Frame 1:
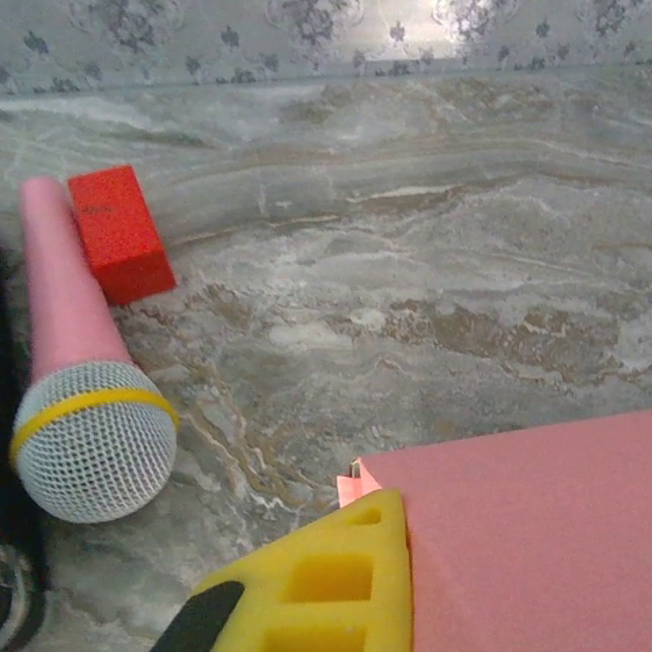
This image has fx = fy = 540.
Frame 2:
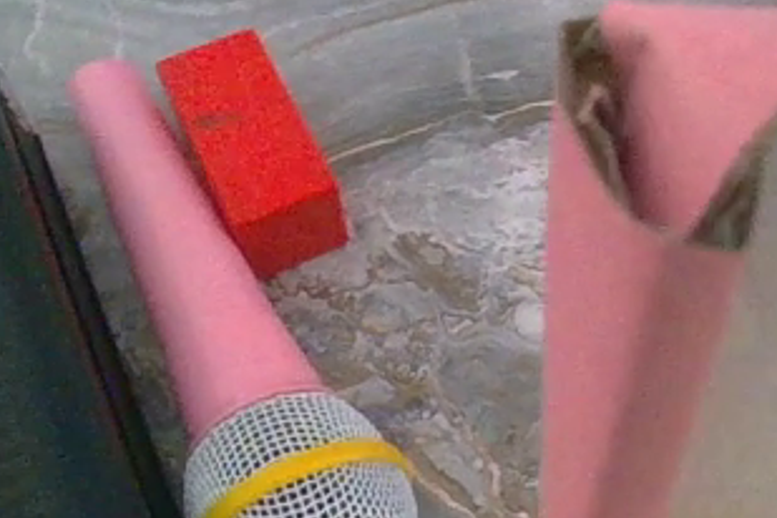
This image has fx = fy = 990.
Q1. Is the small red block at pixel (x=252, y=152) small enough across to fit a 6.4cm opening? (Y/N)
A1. Y

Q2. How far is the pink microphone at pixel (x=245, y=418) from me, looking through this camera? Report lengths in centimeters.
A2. 21.5

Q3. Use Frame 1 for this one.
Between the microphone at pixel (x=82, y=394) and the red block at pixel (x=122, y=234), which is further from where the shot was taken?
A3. red block

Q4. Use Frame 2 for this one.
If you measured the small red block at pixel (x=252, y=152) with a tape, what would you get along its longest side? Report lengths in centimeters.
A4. 6.6

